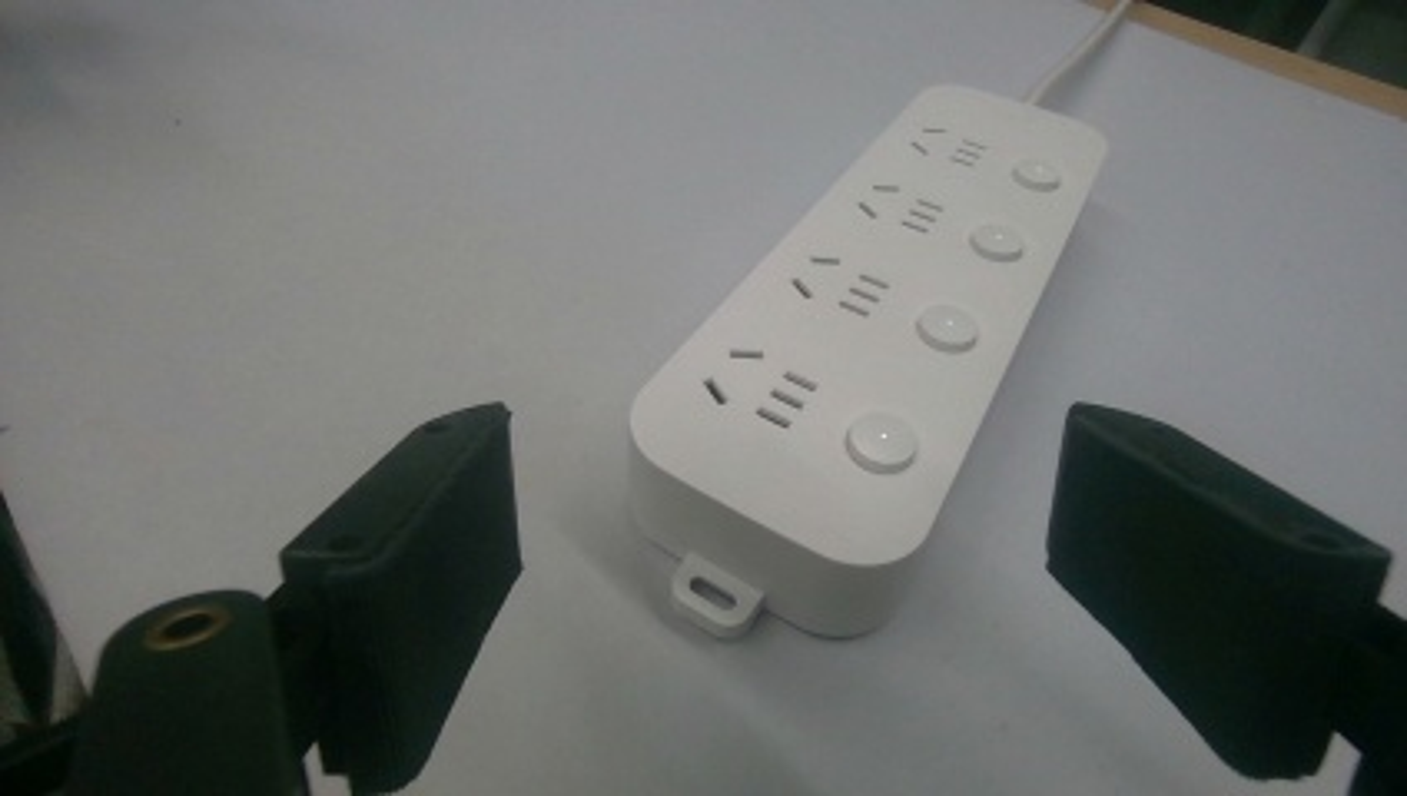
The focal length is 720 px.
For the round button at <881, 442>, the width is 15 millimeters.
